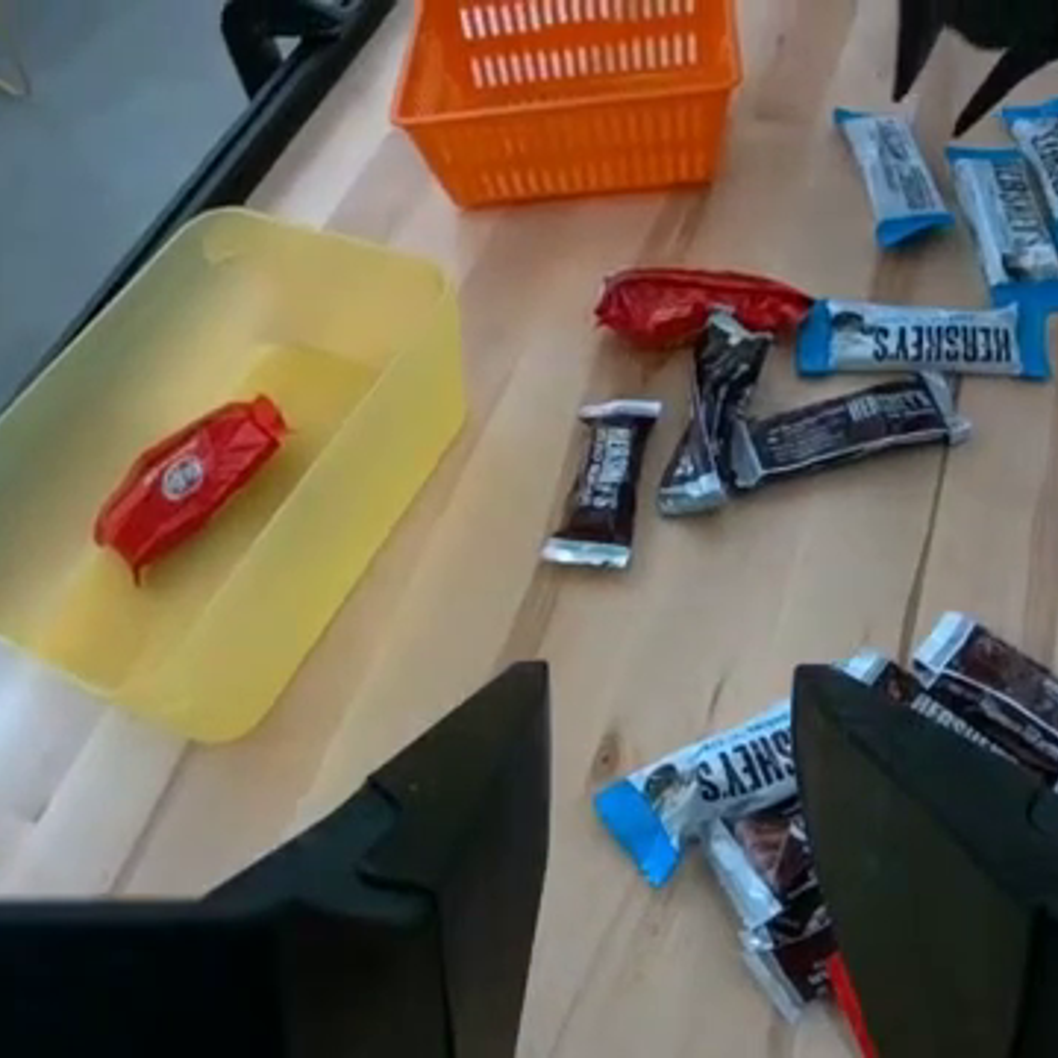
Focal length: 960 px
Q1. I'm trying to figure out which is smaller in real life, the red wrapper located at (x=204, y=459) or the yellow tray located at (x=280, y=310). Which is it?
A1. the red wrapper

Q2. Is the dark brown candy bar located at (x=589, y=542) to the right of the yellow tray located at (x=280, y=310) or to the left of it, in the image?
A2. right

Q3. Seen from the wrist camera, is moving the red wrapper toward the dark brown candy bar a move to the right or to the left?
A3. right

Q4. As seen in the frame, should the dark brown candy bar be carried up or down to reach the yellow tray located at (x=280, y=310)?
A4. up

